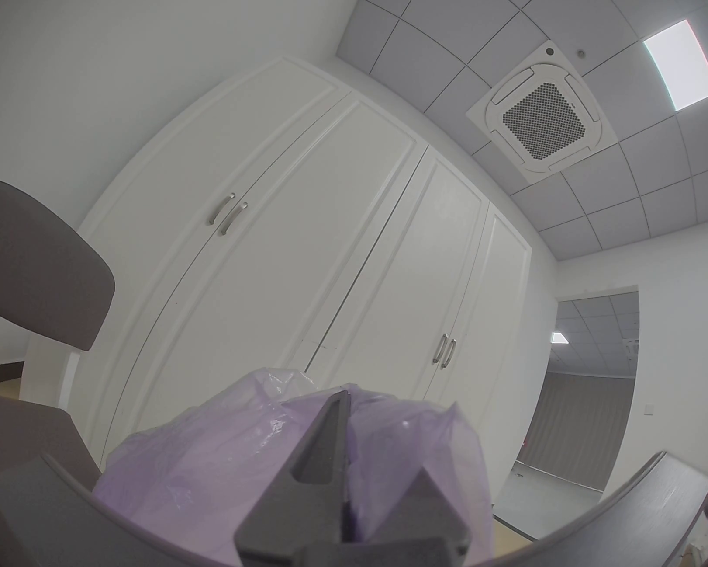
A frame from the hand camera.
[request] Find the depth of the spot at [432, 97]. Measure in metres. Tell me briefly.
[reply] The spot at [432, 97] appears at a camera distance of 1.520 m.
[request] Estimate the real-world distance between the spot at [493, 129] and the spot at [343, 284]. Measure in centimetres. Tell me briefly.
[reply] The Euclidean distance from the spot at [493, 129] to the spot at [343, 284] measures 191.4 cm.
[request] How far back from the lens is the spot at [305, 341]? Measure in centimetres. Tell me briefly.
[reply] From where the picture was taken, the spot at [305, 341] is about 57.9 cm away.
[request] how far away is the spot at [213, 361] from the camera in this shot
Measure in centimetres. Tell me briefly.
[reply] The spot at [213, 361] sits 49.1 cm from the camera.
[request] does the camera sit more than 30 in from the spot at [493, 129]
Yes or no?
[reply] Yes.
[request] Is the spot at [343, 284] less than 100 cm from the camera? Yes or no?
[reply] Yes.
